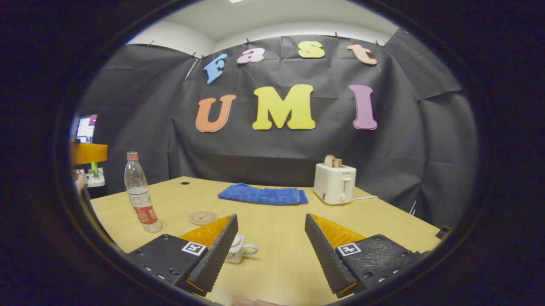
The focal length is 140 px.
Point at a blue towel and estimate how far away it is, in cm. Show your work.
Pixel: (241, 192)
Edge pixels: (223, 191), (307, 198)
Size in the image = sqrt((307 - 223)^2 + (198 - 191)^2) = 84 px
Real size: about 36.5 cm
Depth = focal length * real size / size in the image = 140 * 36.5 / 84 = 60.8 cm
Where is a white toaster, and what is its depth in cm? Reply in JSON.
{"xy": [334, 179], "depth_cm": 48.0}
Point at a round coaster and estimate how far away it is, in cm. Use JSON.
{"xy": [201, 218], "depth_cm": 36.0}
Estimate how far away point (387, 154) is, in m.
0.58
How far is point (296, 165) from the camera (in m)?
0.76
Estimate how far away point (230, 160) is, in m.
0.83
